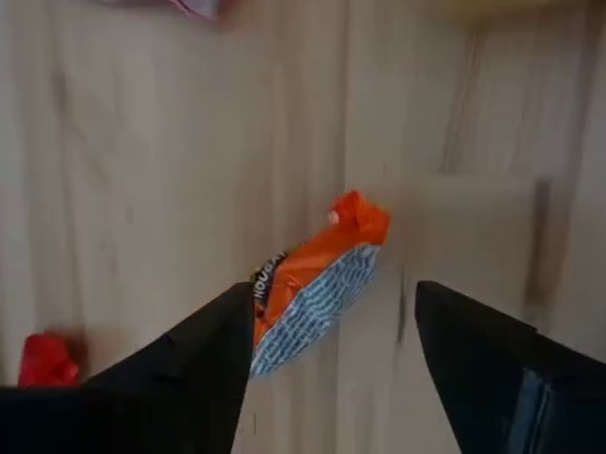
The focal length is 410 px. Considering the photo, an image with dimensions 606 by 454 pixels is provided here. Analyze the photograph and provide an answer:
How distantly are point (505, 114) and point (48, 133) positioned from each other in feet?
0.561

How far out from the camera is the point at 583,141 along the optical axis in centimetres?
12.1

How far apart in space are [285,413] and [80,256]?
0.356ft

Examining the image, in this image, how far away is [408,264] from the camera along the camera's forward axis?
0.139 meters

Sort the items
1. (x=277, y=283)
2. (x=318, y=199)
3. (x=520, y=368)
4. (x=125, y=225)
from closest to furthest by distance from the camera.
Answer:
(x=520, y=368)
(x=277, y=283)
(x=318, y=199)
(x=125, y=225)

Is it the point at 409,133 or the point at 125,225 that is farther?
the point at 125,225

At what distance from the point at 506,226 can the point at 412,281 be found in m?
0.035

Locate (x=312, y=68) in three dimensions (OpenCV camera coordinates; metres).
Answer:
(0.003, -0.052, 0.136)

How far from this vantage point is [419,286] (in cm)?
10.5

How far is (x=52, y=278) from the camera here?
17.8cm

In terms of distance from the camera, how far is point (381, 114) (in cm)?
13.3

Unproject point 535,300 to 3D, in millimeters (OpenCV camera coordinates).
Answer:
(75, 24, 132)

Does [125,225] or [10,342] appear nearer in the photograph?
[125,225]

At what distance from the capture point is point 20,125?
0.550 ft

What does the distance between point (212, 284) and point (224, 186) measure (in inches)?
1.54

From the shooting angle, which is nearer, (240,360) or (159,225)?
(240,360)

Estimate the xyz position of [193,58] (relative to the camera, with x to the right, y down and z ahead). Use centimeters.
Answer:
(-3.9, -6.0, 14.5)

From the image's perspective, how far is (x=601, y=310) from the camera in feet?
0.419

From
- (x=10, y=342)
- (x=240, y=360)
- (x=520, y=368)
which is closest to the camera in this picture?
(x=520, y=368)

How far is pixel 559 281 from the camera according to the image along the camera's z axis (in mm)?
129

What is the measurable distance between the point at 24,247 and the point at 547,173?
20.7cm

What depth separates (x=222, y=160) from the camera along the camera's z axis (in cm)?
14.9

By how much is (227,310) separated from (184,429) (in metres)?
0.029
